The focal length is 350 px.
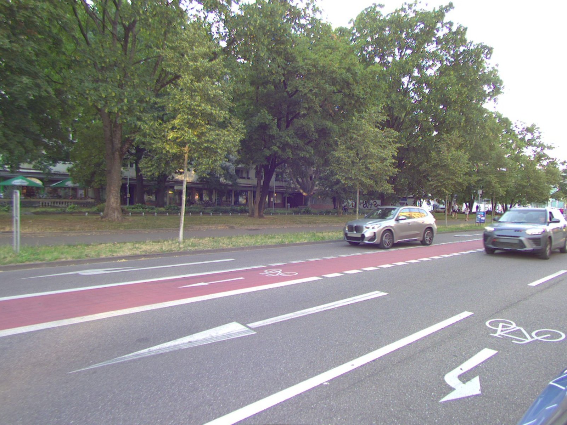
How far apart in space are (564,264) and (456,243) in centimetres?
535

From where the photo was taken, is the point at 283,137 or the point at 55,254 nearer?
the point at 55,254

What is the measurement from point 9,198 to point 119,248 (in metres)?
31.0

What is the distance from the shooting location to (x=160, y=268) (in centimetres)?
831

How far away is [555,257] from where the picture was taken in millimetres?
10978

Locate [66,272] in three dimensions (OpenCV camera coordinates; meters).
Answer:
(-4.83, 1.28, 7.76)

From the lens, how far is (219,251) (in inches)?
456

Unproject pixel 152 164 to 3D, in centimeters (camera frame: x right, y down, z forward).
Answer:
(-475, -167, 1266)

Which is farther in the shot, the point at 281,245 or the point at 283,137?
the point at 283,137

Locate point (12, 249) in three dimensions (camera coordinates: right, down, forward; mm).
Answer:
(-7637, 1009, 9795)

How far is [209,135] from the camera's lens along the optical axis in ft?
36.7

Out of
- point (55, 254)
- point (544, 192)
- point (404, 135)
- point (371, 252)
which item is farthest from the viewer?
point (544, 192)

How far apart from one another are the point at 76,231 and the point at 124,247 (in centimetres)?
442

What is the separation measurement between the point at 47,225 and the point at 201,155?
8011mm

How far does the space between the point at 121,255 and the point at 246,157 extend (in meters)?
10.6

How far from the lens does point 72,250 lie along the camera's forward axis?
9586 mm

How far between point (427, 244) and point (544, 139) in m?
49.8

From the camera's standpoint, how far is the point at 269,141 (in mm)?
17591

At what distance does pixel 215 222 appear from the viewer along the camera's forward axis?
64.8 ft

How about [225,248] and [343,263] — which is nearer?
[343,263]

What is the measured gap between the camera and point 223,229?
58.5 feet

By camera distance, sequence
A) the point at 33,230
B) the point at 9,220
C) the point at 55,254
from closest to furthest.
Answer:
the point at 55,254
the point at 33,230
the point at 9,220

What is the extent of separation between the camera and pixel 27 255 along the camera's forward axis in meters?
8.70
